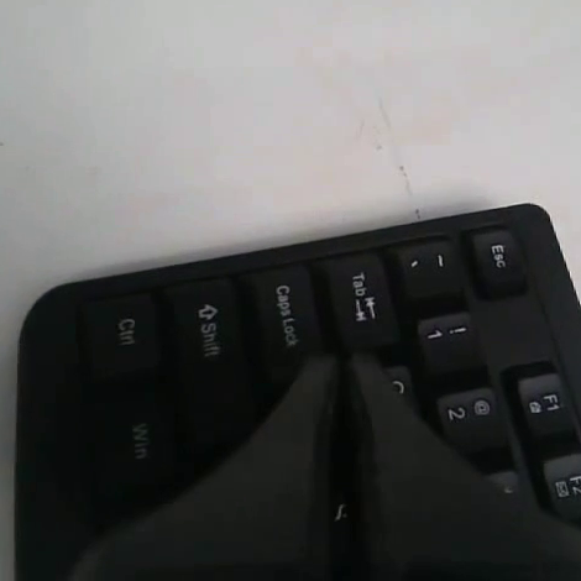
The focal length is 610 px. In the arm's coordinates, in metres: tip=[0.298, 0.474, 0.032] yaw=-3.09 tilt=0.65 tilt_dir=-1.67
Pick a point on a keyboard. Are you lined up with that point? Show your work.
Keyboard: pixel (152, 370)
Where the gripper would land if lowered straight down: (314, 433)
Error right in the picture ≈ -0.040 m
Error up in the picture ≈ 0.014 m
Picture right, in the arm's axes = (cos(yaw), sin(yaw)) = (cos(-3.09), sin(-3.09)) = (-0.999, -0.052)
Picture up, in the arm's axes = (-sin(yaw), cos(yaw)) = (0.052, -0.999)
Move = error right × picture right + error up × picture up = -0.040 × (-0.999, -0.052) + 0.014 × (0.052, -0.999) = (0.041, -0.012) m
Goal = tip + move = (0.298, 0.474) + (0.041, -0.012) = (0.339, 0.462) m
Length of the move = √(0.041² + (-0.012)²) = 0.043 m
Lined up (within 0.02 m)? 0.043 ≥ 0.02, so no
